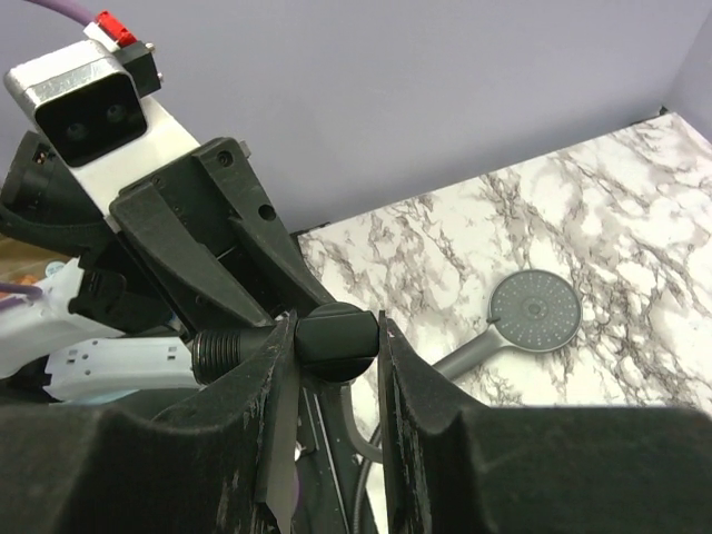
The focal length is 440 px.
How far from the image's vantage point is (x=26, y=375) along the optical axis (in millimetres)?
443

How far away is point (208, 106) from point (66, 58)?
1.328 ft

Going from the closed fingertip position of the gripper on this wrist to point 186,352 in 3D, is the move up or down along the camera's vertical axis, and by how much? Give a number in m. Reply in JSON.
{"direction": "down", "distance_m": 0.071}

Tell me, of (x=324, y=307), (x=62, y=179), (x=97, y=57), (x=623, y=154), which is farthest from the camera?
(x=623, y=154)

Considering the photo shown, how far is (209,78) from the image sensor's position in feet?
1.72

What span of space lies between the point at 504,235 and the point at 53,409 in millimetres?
703

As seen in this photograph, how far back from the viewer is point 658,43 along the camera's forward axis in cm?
67.9

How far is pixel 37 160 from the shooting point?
239 millimetres

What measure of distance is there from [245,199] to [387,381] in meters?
0.14

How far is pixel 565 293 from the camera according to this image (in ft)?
1.92

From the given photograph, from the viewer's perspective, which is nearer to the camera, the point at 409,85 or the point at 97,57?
the point at 97,57

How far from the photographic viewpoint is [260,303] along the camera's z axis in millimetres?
240

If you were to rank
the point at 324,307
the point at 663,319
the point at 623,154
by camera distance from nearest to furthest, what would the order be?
the point at 324,307, the point at 663,319, the point at 623,154

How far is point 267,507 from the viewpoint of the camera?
0.09 m

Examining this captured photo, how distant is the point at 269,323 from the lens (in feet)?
0.62

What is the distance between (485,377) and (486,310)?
0.10m

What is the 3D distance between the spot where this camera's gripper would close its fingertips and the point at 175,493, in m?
0.10

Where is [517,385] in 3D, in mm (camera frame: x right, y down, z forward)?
(207, 151, 566)

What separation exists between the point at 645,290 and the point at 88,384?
0.71 metres

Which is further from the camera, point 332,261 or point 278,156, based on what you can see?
point 332,261

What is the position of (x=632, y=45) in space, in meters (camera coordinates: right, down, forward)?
(0.421, -0.345, 0.664)

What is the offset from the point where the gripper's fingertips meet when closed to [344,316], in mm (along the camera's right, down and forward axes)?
(2, -6, -23)

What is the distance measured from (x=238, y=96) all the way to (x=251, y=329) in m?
0.48

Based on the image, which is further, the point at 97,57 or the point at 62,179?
the point at 62,179

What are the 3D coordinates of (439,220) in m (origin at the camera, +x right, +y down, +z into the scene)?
(0.133, -0.080, 0.720)

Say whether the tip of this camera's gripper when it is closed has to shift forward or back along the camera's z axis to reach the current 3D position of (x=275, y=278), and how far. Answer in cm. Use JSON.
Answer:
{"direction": "forward", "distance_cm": 7.4}

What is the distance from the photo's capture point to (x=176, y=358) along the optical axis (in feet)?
1.56
